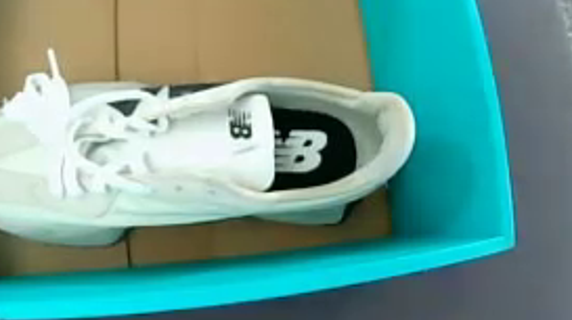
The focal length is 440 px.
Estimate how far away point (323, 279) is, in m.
0.195
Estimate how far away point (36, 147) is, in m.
0.232
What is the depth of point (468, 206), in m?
0.256
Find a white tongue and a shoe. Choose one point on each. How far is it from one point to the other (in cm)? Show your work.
White tongue: pixel (227, 143), depth ≈ 22.6 cm
Shoe: pixel (78, 164), depth ≈ 22.2 cm
Gap in the image plane ≈ 8.0 cm
Depth gap = 22.6 - 22.2 = 0.4 cm
Distance = √(gap in the image plane² + depth gap²) = √(8.0² + 0.4²) = 8.0 cm
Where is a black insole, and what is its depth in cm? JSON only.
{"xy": [315, 145], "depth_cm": 27.3}
